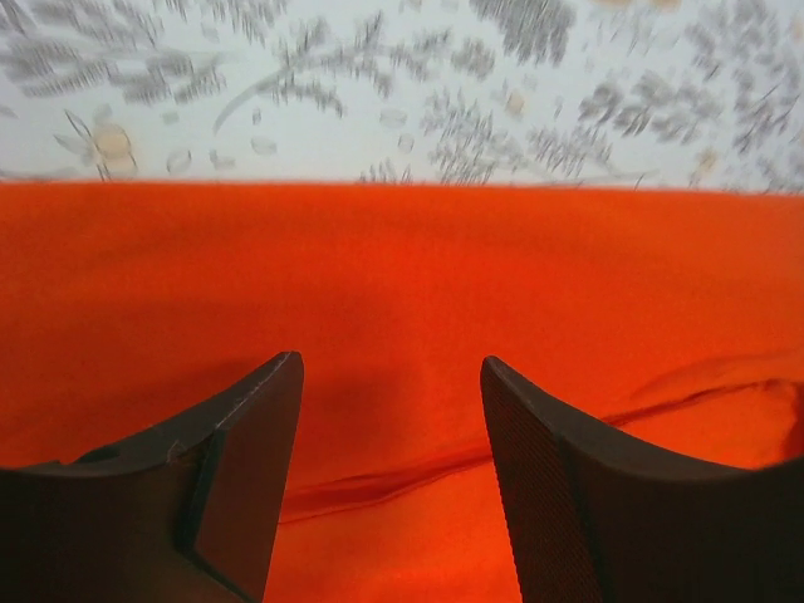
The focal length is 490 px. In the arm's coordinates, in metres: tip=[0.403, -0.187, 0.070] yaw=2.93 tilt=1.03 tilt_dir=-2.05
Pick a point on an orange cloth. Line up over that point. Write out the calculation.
Orange cloth: at (648, 307)
Spot straight below the gripper: (344, 362)
Error right in the image ≈ 0.157 m
Error up in the image ≈ 0.027 m
Image right, in the arm's axes = (cos(yaw), sin(yaw)) = (cos(2.93), sin(2.93)) = (-0.978, 0.210)
Image up, in the arm's axes = (-sin(yaw), cos(yaw)) = (-0.210, -0.978)
Move = error right × image right + error up × image up = 0.157 × (-0.978, 0.210) + 0.027 × (-0.210, -0.978) = (-0.159, 0.007) m
New position = tip + move = (0.403, -0.187) + (-0.159, 0.007) = (0.244, -0.180) m
Length of the move = √((-0.159)² + 0.007²) = 0.159 m
Lined up before moving (within 0.02 m)? 0.159 ≥ 0.02, so no
